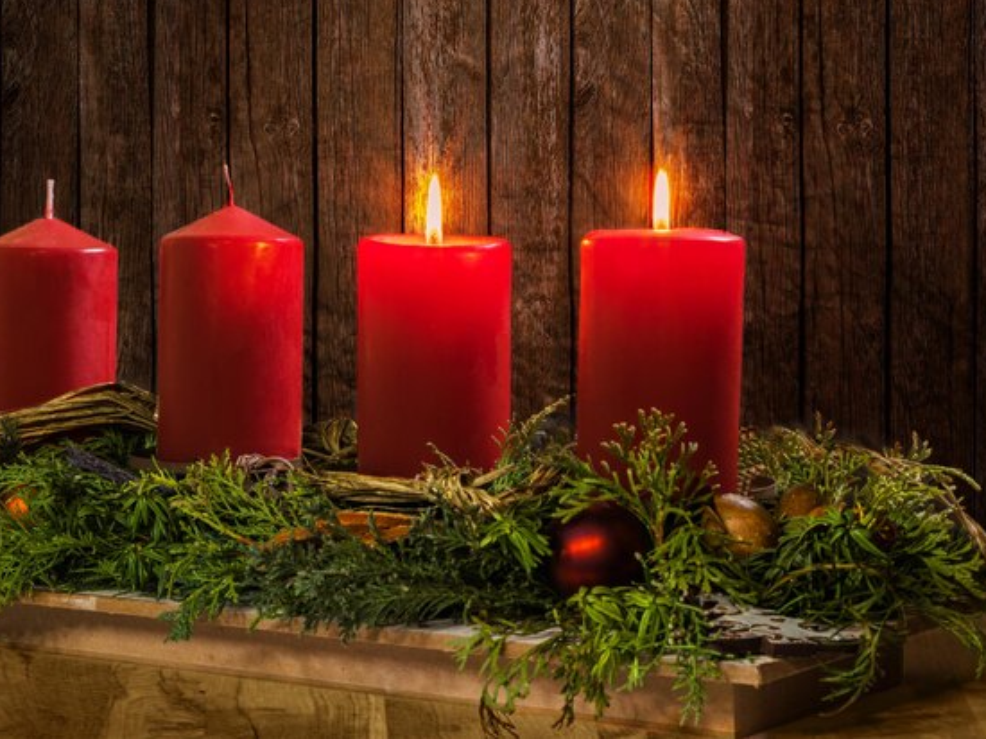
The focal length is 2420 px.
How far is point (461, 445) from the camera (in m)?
0.958
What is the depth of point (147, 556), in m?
0.890
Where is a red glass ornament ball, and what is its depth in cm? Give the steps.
Location: (597, 549)
Edge pixels: (551, 574), (644, 526)
Size in the image = √((644 − 551)² + (574 − 526)²) = 105 px
Actual size ≈ 3.6 cm
Distance = focal length × actual size ÷ size in the image = 2420 × 3.6 ÷ 105 = 83.0 cm
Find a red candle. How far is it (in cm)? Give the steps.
Location: (660, 336)
Edge pixels: (657, 182), (725, 490)
Size in the image = √((725 − 657)² + (490 − 182)²) = 315 px
Actual size ≈ 12.0 cm
Distance = focal length × actual size ÷ size in the image = 2420 × 12.0 ÷ 315 = 92.2 cm
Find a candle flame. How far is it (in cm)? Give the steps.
Location: (434, 212)
Edge pixels: (434, 174), (434, 243)
Size in the image = 243 − 174 = 69 px
Actual size ≈ 2.8 cm
Distance = focal length × actual size ÷ size in the image = 2420 × 2.8 ÷ 69 = 98.2 cm
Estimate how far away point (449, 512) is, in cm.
86.5
